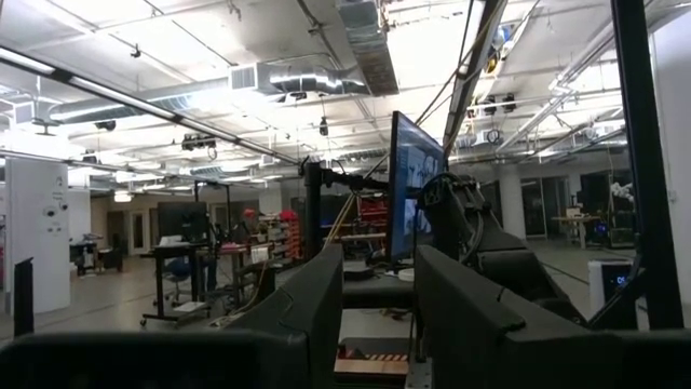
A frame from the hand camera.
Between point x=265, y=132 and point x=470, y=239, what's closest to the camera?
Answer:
Point x=470, y=239.
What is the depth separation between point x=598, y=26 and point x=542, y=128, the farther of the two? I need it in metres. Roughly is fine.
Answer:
1.7 m.
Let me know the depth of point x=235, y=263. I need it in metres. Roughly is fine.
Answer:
4.4 m.
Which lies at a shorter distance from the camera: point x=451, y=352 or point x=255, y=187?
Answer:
Point x=451, y=352.
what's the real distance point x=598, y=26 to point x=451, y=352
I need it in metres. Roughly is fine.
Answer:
4.5 m.
